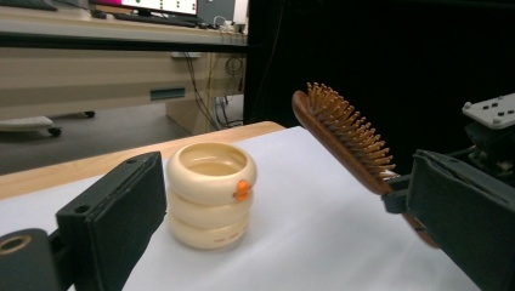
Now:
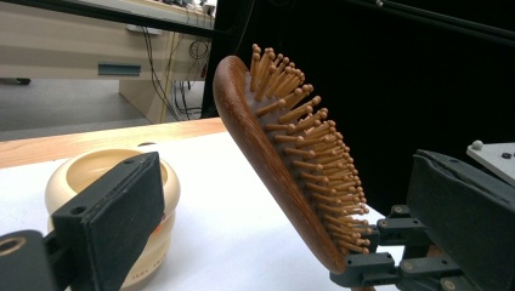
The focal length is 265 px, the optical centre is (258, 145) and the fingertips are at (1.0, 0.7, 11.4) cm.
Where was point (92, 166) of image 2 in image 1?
[191, 157]
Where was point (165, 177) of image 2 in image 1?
[244, 162]
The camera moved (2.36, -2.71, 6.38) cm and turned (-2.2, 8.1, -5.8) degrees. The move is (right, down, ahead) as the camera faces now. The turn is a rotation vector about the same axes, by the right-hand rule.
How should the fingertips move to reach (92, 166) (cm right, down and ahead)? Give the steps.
In image 1: (191, 157)
Lens distortion: small
Corrected for the turn = (191, 157) rotated by (2.2, -8.1, 5.8) degrees = (149, 138)
Disparity in x = 149 − 92 = 57 px
Pixels from centre = 149 − 258 = -109 px
Depth = (focal length × move right − pixels from centre × move ahead) / disparity = (265 × 2.36 − (-109) × 6.38) / 57 = (625.4 − (-695.42)) / 57 = 1320.82 / 57 = 23.2 cm
Right of the camera = (x − centre x) × depth / focal length = (92 − 258) × 23.2 / 265 = -14.5 cm
Down from the camera = (y − centre y) × depth / focal length = (166 − 145) × 23.2 / 265 = 1.8 cm
Offset = (right, down, depth) − fingertips = (-14.5, 1.8, 23.2) − (1.0, 0.7, 11.4) = (-15.5, 1.1, 11.8) cm
Would closing now pinch that exact spot? no
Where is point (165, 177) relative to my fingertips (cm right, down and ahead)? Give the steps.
In image 1: (244, 162)
Lens distortion: small
Corrected for the turn = (244, 162) rotated by (2.2, -8.1, 5.8) degrees = (205, 149)
Disparity in x = 205 − 165 = 40 px
Pixels from centre = 205 − 258 = -53 px
Depth = (focal length × move right − pixels from centre × move ahead) / disparity = (265 × 2.36 − (-53) × 6.38) / 40 = (625.4 − (-338.14)) / 40 = 963.54 / 40 = 24.1 cm
Right of the camera = (x − centre x) × depth / focal length = (165 − 258) × 24.1 / 265 = -8.5 cm
Down from the camera = (y − centre y) × depth / focal length = (177 − 145) × 24.1 / 265 = 2.9 cm
Offset = (right, down, depth) − fingertips = (-8.5, 2.9, 24.1) − (1.0, 0.7, 11.4) = (-9.5, 2.2, 12.7) cm
Would closing now pinch that exact spot? no
